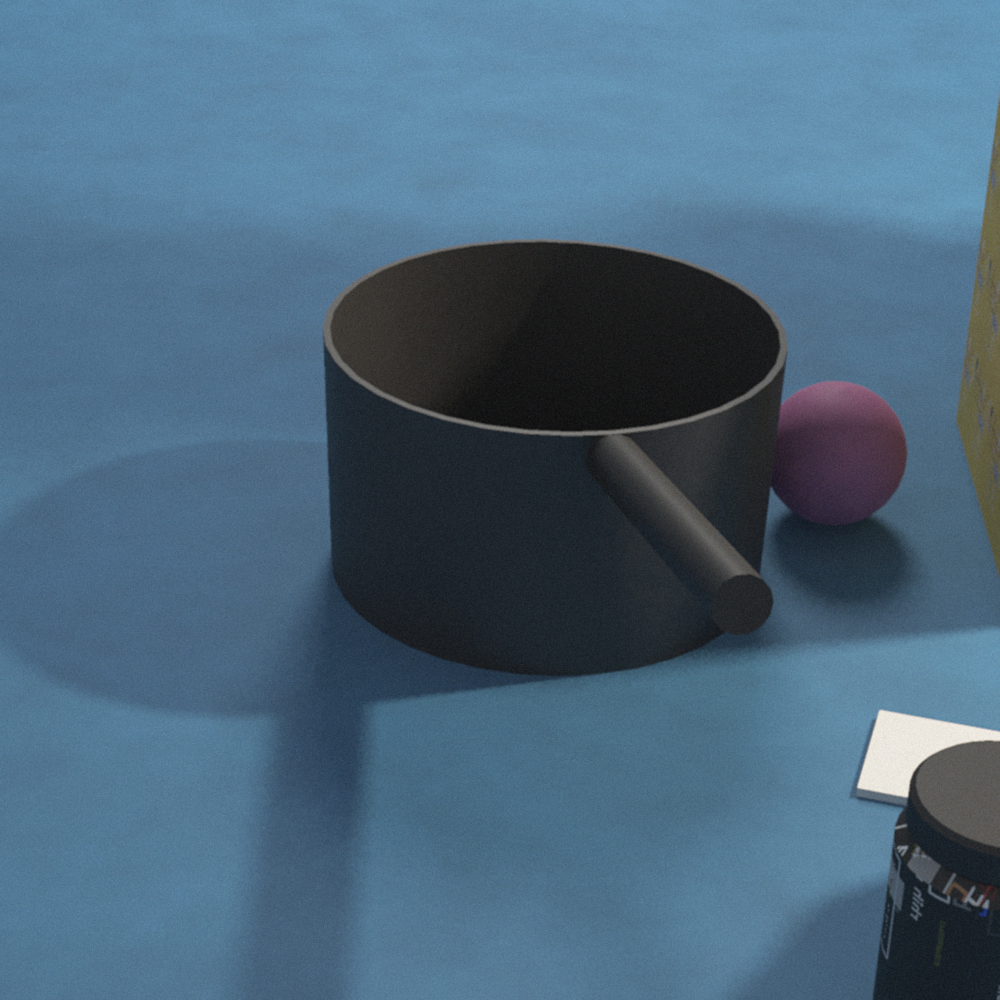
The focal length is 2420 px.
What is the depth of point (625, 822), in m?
0.927
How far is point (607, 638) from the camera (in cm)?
101.0
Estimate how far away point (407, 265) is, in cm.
110.8
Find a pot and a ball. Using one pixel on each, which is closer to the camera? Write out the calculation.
Pot: pixel (540, 505), depth ≈ 97.4 cm
Ball: pixel (837, 453), depth ≈ 109.5 cm
Comparison: 97.4 < 109.5
Answer: pot
